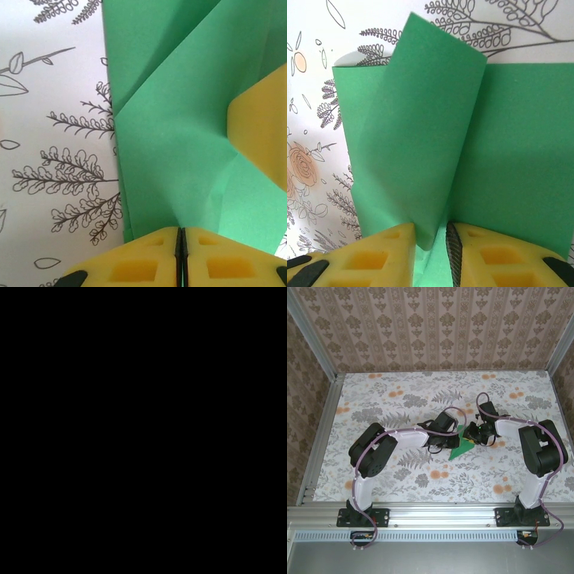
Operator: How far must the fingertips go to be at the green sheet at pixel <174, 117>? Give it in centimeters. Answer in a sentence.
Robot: I estimate 4 centimetres.
